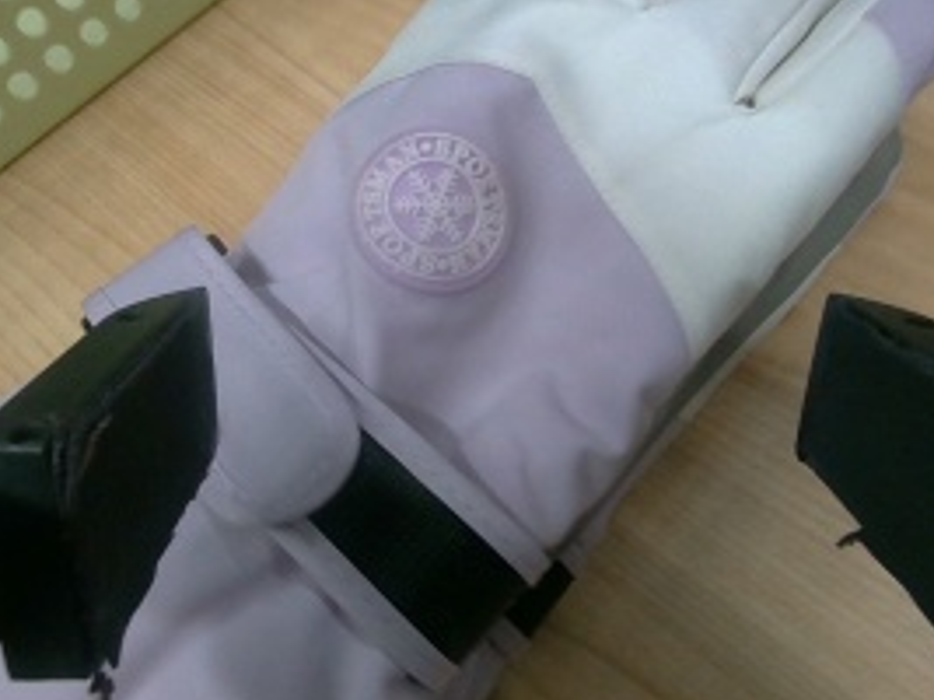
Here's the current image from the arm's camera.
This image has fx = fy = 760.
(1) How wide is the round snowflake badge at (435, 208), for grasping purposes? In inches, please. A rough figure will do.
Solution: 1 inch
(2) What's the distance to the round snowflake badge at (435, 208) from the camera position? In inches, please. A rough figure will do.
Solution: 5 inches
